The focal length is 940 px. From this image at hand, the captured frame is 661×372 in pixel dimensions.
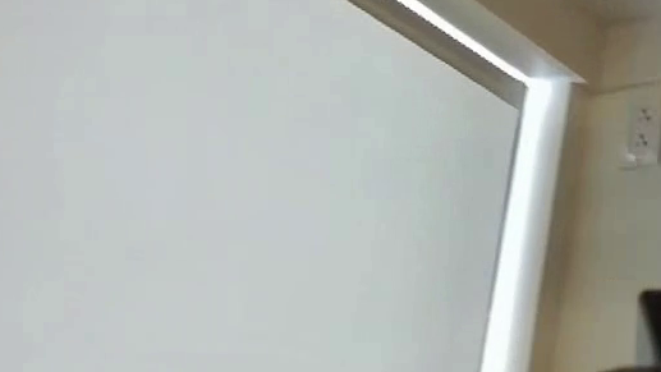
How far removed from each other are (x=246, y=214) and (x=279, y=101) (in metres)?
0.134

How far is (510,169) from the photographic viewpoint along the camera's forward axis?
1328 millimetres

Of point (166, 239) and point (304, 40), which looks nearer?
point (166, 239)

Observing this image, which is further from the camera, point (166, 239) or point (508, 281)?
point (508, 281)

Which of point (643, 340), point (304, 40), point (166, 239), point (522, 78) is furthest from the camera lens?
point (522, 78)

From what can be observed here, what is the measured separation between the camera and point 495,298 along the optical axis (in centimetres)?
128.1

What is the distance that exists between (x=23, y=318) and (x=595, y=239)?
715mm

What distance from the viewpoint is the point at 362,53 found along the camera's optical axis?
1.174 metres

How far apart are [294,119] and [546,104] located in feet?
1.364

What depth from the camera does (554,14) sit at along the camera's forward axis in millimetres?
1260

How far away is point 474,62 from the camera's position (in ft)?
4.233

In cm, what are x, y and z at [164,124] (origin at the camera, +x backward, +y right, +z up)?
(-100.8, -16.2, 6.0)

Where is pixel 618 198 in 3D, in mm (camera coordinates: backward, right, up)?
(-1240, 390, -15)

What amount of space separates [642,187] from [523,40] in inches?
9.96

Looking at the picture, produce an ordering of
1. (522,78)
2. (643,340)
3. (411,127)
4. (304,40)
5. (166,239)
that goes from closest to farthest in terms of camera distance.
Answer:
(643,340) < (166,239) < (304,40) < (411,127) < (522,78)

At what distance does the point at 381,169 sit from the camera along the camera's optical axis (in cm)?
118.1

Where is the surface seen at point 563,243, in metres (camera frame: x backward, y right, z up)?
(-1.273, 0.321, -0.079)

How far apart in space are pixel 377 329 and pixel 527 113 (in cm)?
40.7

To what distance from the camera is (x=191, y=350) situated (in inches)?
39.69

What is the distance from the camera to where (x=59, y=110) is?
3.109 feet

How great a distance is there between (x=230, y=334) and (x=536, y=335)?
423 millimetres

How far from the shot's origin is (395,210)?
1192 millimetres

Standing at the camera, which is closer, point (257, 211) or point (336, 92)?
point (257, 211)
